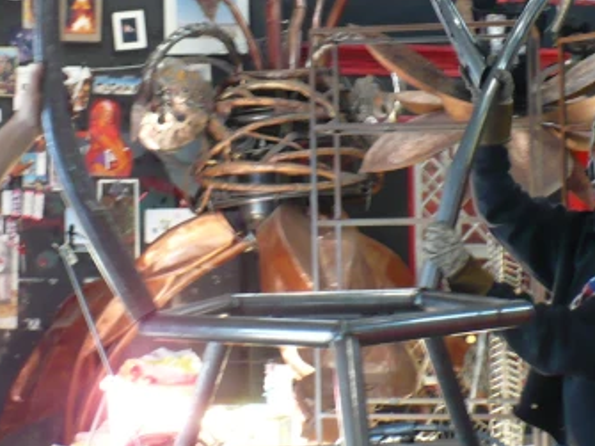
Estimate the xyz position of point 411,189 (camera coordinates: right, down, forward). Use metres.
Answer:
(0.79, -0.24, 7.66)

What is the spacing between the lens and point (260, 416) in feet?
17.1

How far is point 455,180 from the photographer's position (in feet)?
6.12

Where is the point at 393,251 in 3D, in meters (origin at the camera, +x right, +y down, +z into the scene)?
(0.63, 0.18, 7.19)

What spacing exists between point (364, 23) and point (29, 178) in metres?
2.51

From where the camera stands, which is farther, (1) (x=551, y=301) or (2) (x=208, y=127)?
(2) (x=208, y=127)

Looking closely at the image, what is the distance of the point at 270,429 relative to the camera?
16.8 ft

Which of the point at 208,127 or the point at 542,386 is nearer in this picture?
the point at 542,386

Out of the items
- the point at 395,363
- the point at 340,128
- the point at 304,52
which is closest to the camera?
the point at 340,128

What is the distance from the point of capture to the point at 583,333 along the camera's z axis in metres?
2.12

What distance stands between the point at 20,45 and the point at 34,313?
1766 mm

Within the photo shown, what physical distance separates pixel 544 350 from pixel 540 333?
0.04 metres

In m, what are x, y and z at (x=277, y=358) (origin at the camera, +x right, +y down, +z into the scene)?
(-0.12, 0.83, 6.83)

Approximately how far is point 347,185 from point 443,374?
13.6 feet

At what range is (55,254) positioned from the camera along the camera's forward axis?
7242 millimetres

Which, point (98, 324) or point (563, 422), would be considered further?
point (98, 324)

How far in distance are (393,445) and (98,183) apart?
195 inches

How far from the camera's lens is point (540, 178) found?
15.7 ft

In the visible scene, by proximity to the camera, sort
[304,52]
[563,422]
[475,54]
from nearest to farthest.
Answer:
[475,54] → [563,422] → [304,52]

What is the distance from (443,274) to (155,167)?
211 inches

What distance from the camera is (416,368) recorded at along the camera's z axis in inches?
240

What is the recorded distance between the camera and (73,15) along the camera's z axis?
7.26 meters

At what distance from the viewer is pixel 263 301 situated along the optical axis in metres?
2.01
